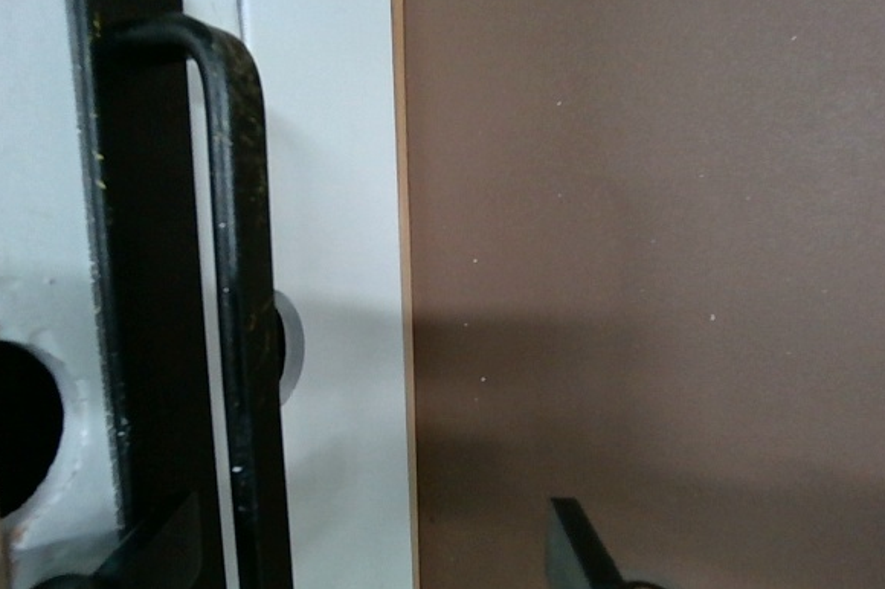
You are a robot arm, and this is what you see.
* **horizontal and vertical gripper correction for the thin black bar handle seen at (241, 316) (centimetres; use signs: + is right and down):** [-2.5, -6.3]
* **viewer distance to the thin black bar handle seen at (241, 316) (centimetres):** 12.4
